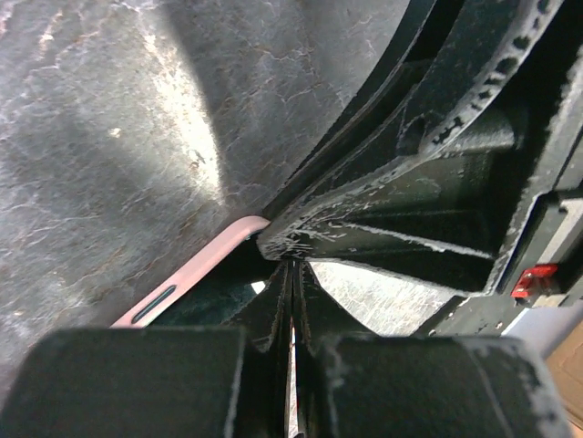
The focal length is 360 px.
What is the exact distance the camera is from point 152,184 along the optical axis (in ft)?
0.386

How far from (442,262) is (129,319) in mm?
110

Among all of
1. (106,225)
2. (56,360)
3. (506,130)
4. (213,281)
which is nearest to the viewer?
(56,360)

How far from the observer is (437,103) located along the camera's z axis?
68 millimetres

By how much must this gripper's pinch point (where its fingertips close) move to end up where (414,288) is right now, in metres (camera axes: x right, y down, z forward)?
(0.083, 0.028, 0.096)

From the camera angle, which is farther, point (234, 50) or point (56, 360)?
point (234, 50)

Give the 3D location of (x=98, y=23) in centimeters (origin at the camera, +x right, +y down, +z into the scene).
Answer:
(-5.2, -5.2, 9.3)

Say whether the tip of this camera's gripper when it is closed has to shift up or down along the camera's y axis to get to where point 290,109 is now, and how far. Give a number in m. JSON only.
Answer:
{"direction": "up", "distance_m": 0.061}

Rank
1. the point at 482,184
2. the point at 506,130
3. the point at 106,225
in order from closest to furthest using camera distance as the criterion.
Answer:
the point at 506,130 → the point at 482,184 → the point at 106,225

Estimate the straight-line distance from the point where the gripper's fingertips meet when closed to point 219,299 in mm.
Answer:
33

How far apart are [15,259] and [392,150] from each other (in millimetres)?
110

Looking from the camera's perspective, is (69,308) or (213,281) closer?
(69,308)

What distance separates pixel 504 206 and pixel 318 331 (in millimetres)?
52

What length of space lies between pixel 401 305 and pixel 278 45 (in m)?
0.186

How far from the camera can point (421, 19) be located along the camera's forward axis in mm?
85

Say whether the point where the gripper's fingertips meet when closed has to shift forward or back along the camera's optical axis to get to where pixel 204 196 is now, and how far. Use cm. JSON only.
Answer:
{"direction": "back", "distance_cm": 2.0}

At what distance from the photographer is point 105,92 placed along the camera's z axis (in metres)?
0.100

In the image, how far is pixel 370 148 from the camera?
90mm

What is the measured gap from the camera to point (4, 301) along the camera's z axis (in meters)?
0.106

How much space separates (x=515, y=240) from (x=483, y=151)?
0.096 ft

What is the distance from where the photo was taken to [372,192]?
98mm

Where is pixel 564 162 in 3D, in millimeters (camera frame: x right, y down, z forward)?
(49, -11, 65)

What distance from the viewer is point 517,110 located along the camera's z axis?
0.066 meters

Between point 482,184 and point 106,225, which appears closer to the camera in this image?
point 482,184

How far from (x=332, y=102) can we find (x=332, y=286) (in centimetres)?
9.6

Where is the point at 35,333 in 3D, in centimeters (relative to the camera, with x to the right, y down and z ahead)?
(-8.5, 3.7, 11.5)

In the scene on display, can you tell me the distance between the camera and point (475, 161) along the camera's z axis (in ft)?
0.276
